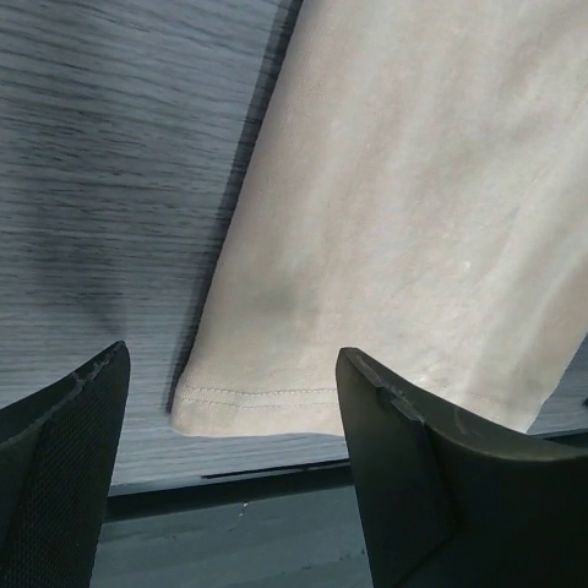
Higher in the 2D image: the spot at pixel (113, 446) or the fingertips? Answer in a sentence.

The fingertips are higher in the 2D image.

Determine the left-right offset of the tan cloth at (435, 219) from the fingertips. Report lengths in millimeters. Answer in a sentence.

The left-right offset of the tan cloth at (435, 219) with respect to the end effector is 73 millimeters to the right.

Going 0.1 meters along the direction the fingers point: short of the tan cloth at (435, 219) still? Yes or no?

No.

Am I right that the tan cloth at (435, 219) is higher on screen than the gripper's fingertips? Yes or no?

Yes.

